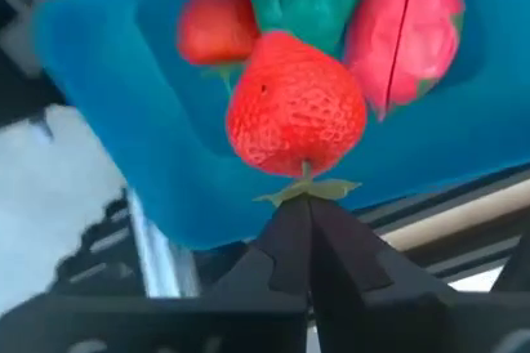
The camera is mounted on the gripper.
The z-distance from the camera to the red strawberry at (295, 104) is 11 centimetres.
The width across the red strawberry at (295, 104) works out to 4 centimetres.
